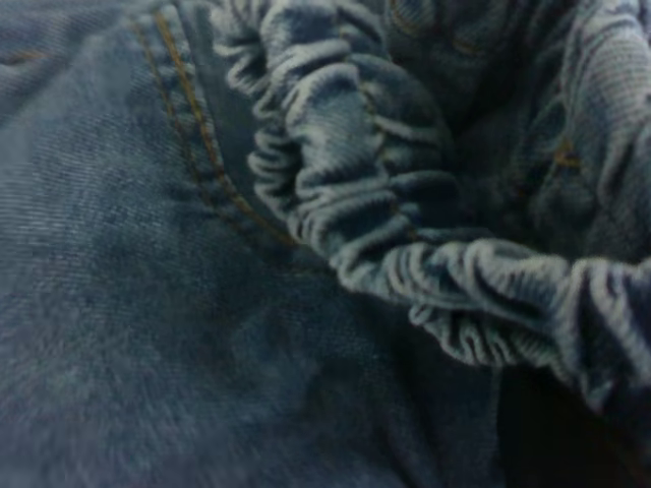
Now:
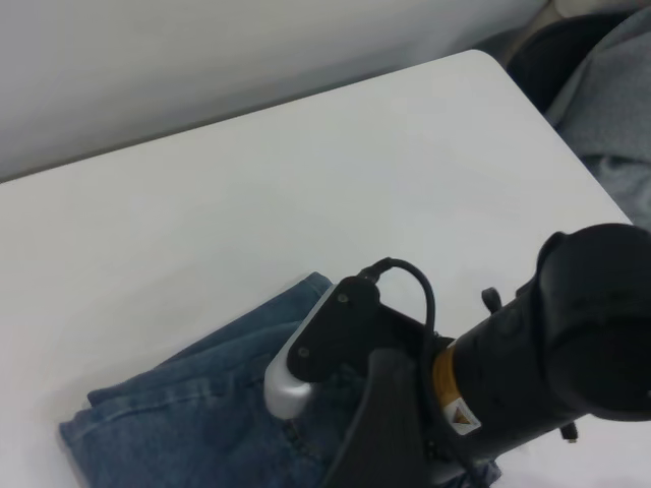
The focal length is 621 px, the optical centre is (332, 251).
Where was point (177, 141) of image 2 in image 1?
out of view
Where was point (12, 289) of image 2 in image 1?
out of view
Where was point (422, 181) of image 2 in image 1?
out of view
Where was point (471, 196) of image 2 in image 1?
out of view
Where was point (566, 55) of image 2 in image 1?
out of view
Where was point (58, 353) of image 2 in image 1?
out of view
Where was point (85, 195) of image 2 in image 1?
out of view
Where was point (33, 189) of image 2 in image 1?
out of view
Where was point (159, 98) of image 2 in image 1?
out of view
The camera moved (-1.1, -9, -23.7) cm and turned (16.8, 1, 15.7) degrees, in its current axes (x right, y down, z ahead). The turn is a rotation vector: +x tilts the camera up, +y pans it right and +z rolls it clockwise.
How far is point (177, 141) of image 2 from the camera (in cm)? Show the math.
Same point in image 1: out of view, so can't triangulate
Estimated depth ≈ 51.6 cm
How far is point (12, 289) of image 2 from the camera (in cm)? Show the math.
Same point in image 1: out of view, so can't triangulate
Estimated depth ≈ 40.6 cm
